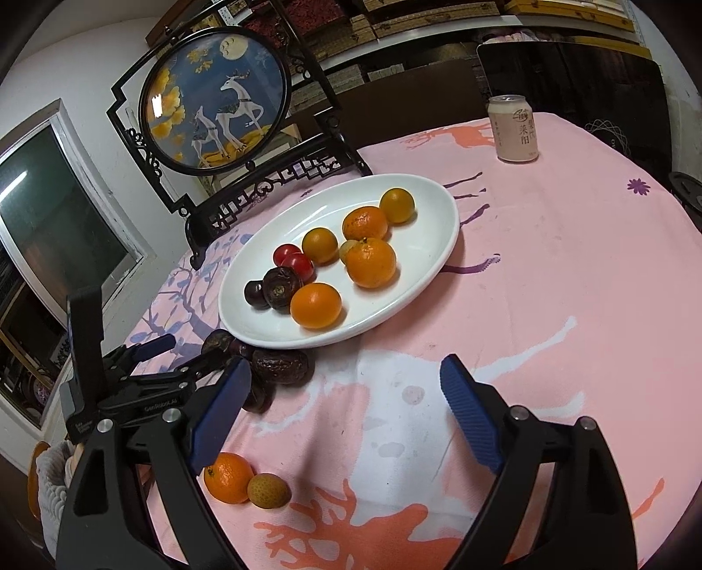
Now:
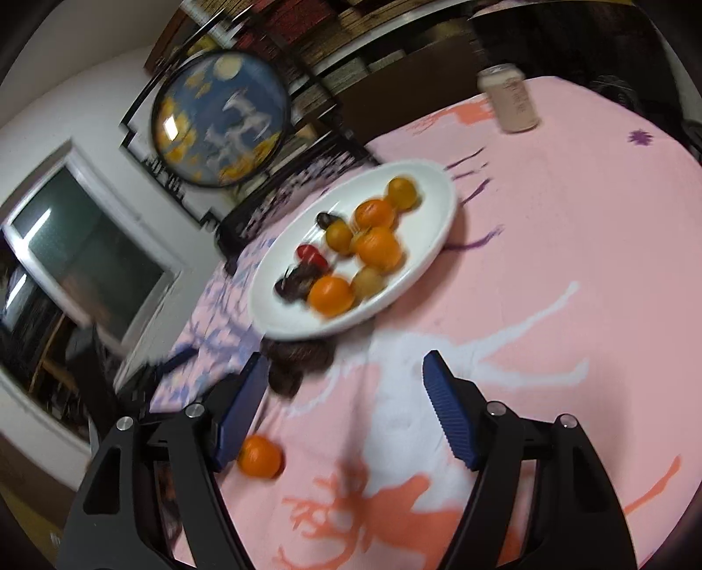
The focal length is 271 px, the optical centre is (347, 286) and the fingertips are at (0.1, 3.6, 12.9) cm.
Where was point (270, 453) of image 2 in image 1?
[240, 472]
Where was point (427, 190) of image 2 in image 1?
[421, 206]
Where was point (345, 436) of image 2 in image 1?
[328, 459]
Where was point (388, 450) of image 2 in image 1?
[378, 478]
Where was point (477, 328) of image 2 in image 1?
[474, 355]
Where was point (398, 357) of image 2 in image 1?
[388, 379]
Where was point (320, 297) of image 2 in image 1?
[304, 305]
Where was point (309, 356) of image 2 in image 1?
[289, 368]
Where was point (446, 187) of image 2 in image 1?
[450, 205]
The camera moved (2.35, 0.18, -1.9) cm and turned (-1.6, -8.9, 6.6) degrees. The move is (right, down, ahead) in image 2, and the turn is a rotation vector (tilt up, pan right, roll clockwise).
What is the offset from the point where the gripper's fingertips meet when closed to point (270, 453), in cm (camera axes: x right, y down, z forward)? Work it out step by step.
Same point in image 1: (240, 472)
Lens distortion: too large to triangulate
Depth ≈ 16.5 cm
Right of the camera ≈ -5.6 cm
Down from the camera ≈ 12.3 cm
Offset = (right, down, depth) - fingertips = (-5.6, 12.3, 16.5) - (0.1, 3.6, 12.9) = (-5.7, 8.7, 3.6) cm
If I closed now, would that point be between the fingertips? no
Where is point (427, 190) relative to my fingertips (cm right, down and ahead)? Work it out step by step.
Same point in image 1: (421, 206)
Lens distortion: too large to triangulate
Depth ≈ 26.5 cm
Right of the camera ≈ 8.5 cm
Down from the camera ≈ -10.2 cm
Offset = (right, down, depth) - fingertips = (8.5, -10.2, 26.5) - (0.1, 3.6, 12.9) = (8.4, -13.8, 13.6) cm
If I closed now, would that point be between the fingertips? no
